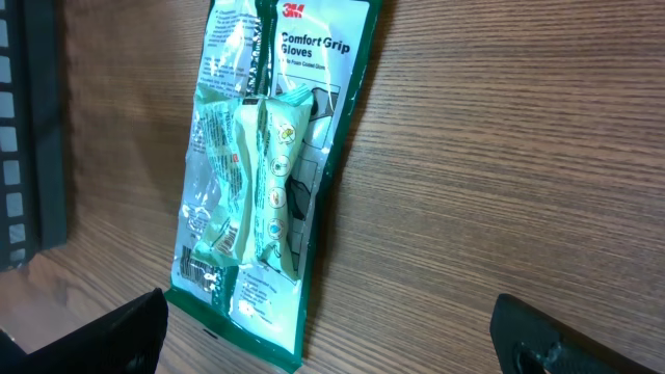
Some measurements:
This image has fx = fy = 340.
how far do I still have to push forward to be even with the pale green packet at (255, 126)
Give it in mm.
130 millimetres
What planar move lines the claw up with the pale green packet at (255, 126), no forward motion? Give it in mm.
left by 46 millimetres / up by 19 millimetres
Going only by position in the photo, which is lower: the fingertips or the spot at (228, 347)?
the spot at (228, 347)
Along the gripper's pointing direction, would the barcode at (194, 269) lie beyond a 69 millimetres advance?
yes
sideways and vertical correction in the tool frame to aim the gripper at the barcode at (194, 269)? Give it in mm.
left by 109 millimetres / down by 102 millimetres
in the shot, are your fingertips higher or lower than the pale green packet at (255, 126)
lower
